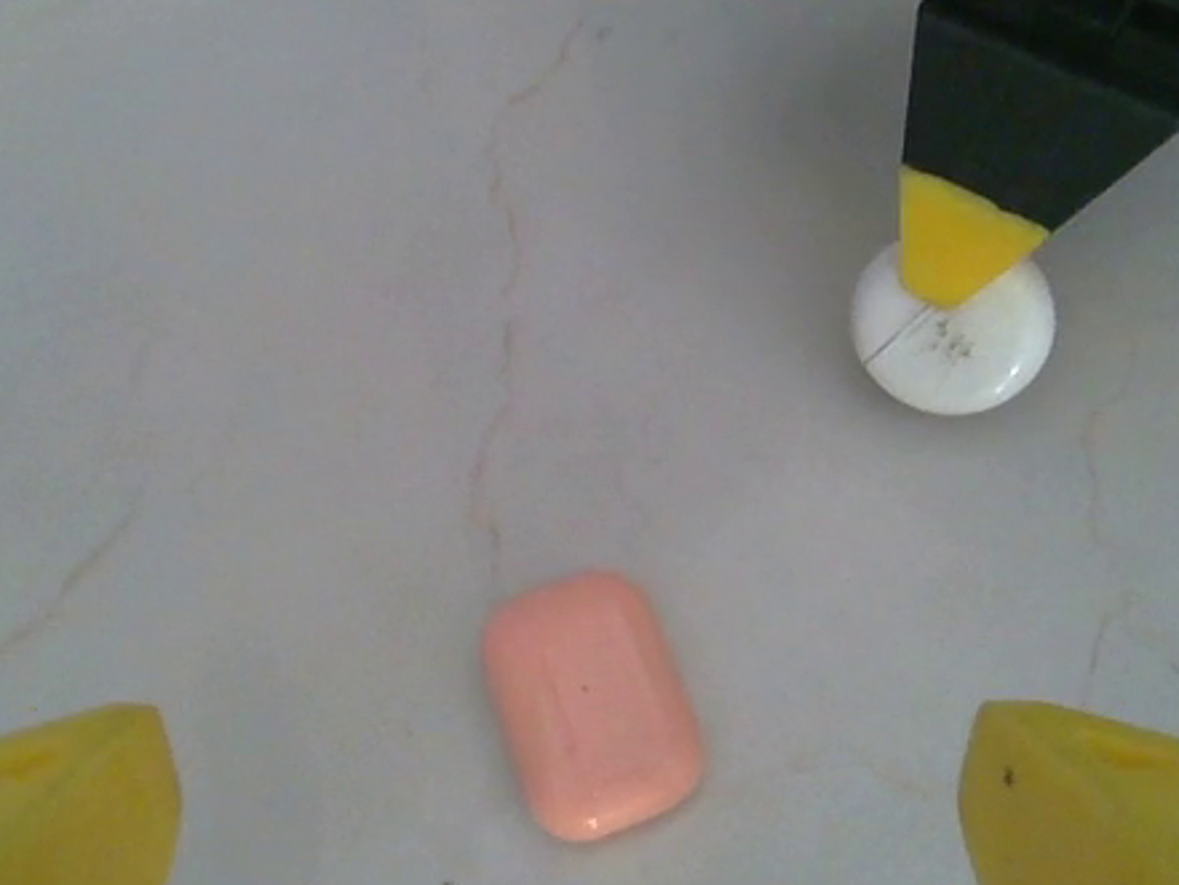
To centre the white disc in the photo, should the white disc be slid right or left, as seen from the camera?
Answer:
left
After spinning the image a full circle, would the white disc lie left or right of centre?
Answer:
right
